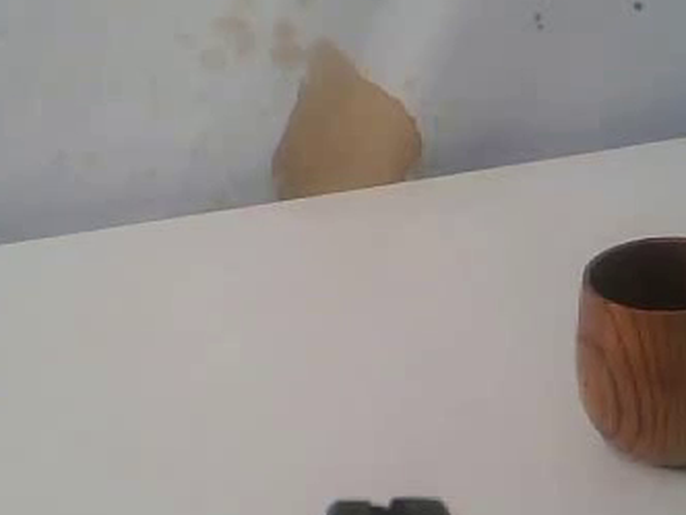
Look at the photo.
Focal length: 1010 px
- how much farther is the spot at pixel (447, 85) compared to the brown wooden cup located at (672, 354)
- 36.7cm.
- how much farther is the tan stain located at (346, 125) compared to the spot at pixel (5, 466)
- 26.3cm.
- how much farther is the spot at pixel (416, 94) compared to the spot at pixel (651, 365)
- 36.4cm.
